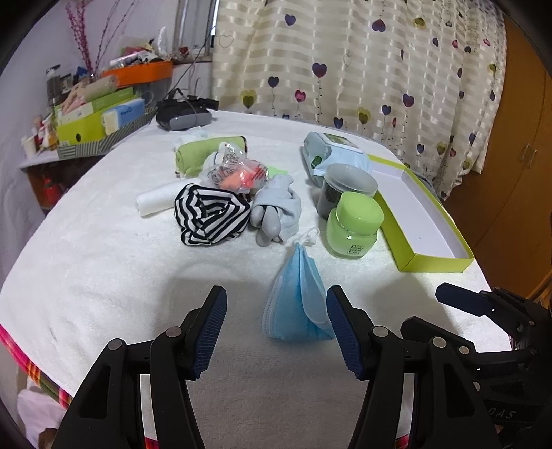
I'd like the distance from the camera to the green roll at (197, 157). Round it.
From where the picture was taken, the green roll at (197, 157) is about 11 in away.
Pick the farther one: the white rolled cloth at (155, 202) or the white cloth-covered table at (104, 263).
When the white rolled cloth at (155, 202) and the white cloth-covered table at (104, 263) are compared by camera distance, the farther is the white rolled cloth.
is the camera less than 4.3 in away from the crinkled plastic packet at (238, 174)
Nope
